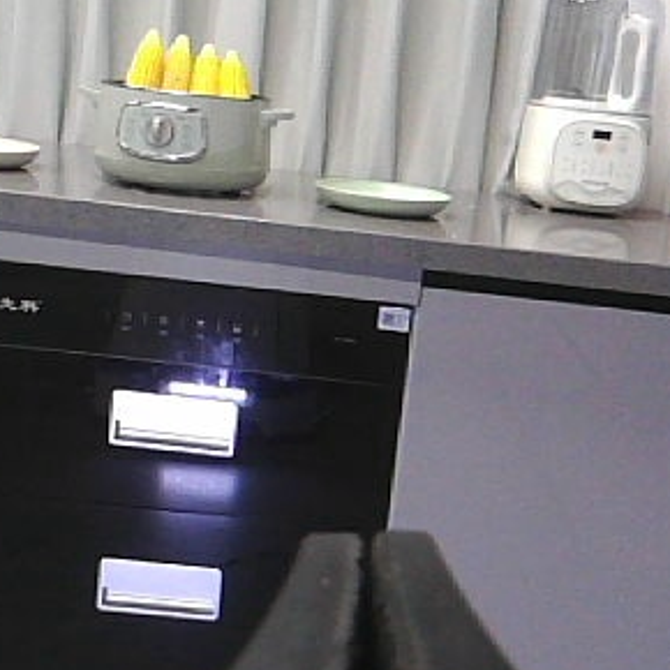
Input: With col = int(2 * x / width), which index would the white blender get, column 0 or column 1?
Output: column 1
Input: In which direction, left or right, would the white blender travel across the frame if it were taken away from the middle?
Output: right
